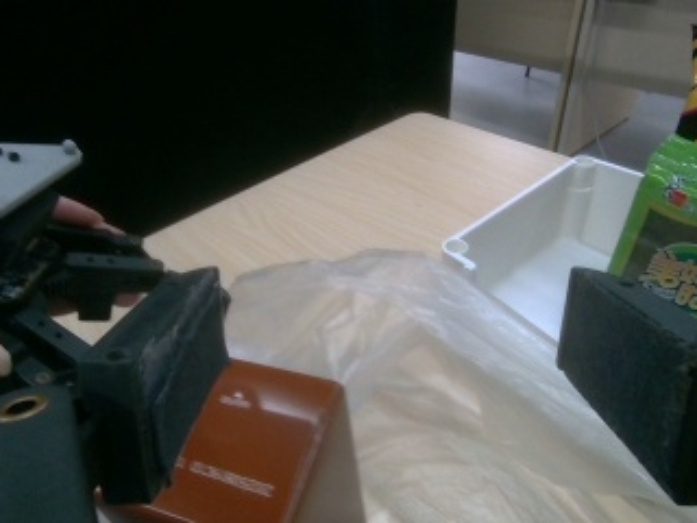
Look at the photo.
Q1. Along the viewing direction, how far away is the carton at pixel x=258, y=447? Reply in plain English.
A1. Roughly 117 mm from the viewpoint.

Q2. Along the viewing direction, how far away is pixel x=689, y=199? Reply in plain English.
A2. Roughly 281 mm from the viewpoint.

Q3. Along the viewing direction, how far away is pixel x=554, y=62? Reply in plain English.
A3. Roughly 1712 mm from the viewpoint.

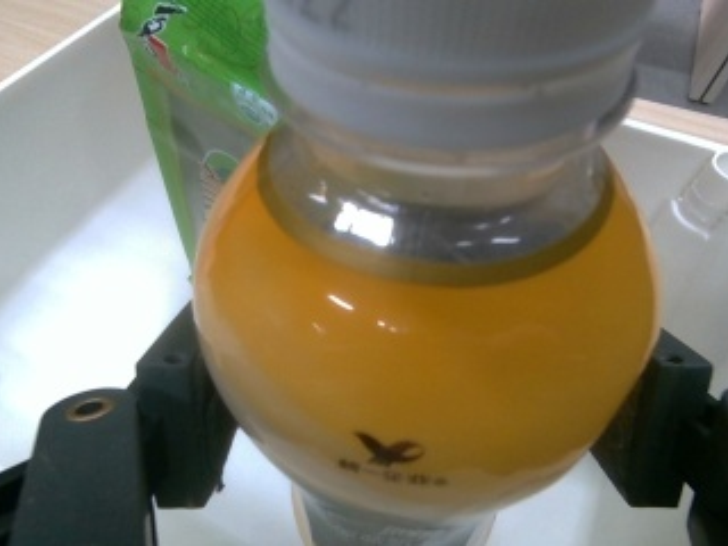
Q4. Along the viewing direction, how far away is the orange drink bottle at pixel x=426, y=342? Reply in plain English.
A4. Roughly 56 mm from the viewpoint.

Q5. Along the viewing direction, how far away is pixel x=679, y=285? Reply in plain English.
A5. Roughly 199 mm from the viewpoint.

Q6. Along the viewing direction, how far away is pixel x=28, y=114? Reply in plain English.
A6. Roughly 217 mm from the viewpoint.

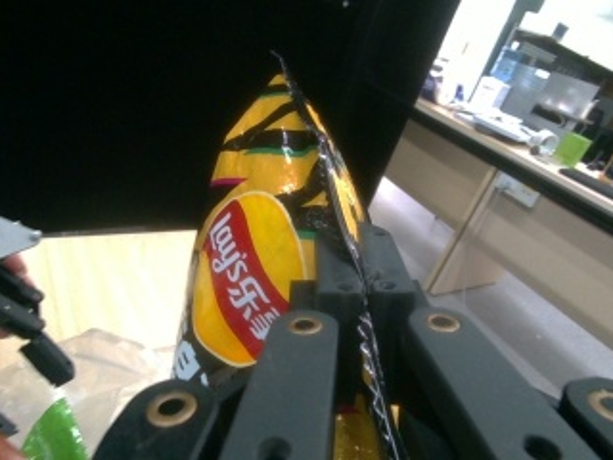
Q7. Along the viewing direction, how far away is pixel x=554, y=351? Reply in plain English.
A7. Roughly 1894 mm from the viewpoint.

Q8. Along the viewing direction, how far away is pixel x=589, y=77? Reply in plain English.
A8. Roughly 4599 mm from the viewpoint.

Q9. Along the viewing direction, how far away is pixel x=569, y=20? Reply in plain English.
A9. Roughly 4113 mm from the viewpoint.

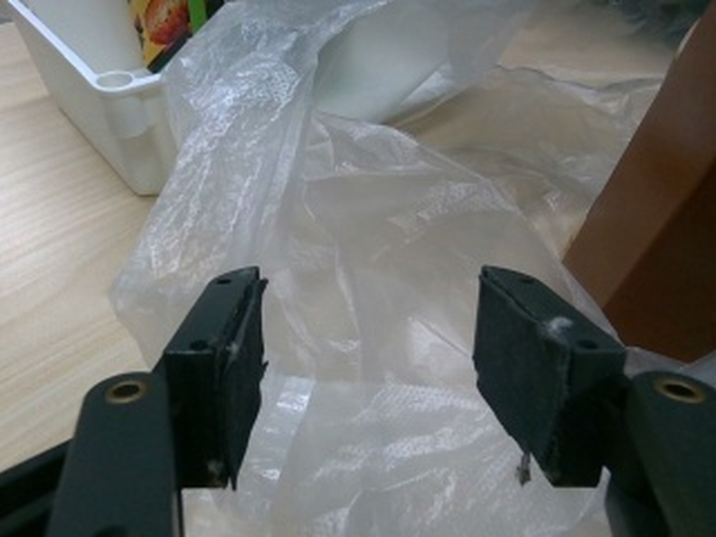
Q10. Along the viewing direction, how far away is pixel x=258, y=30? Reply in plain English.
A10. Roughly 146 mm from the viewpoint.

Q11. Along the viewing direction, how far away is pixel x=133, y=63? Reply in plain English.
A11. Roughly 368 mm from the viewpoint.

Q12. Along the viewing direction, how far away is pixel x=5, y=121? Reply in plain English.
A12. Roughly 317 mm from the viewpoint.

